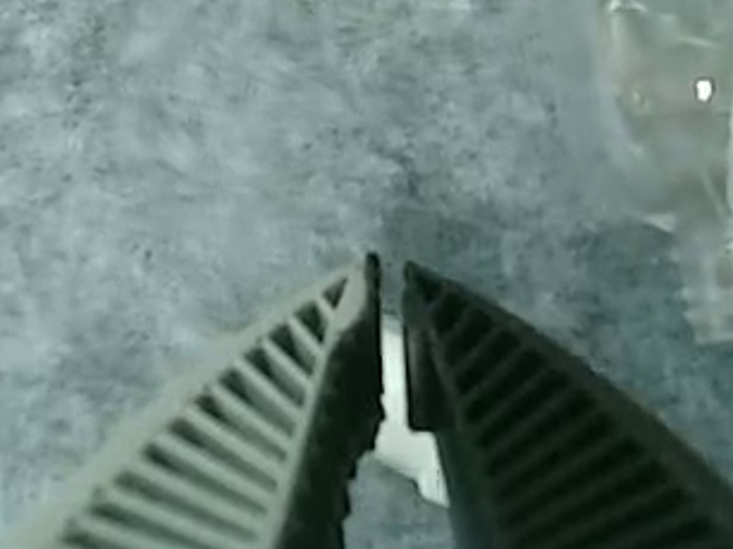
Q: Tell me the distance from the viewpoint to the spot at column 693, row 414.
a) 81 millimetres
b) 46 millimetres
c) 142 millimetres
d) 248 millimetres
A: c)
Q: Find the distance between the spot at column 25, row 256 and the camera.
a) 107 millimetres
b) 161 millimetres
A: b)
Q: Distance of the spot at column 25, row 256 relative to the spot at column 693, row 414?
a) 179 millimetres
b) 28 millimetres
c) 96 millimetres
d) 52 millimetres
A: c)
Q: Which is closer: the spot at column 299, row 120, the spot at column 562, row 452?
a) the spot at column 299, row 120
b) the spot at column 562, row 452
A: b)
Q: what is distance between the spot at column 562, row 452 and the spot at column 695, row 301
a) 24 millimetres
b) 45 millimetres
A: b)
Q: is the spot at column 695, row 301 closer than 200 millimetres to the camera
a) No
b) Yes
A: b)
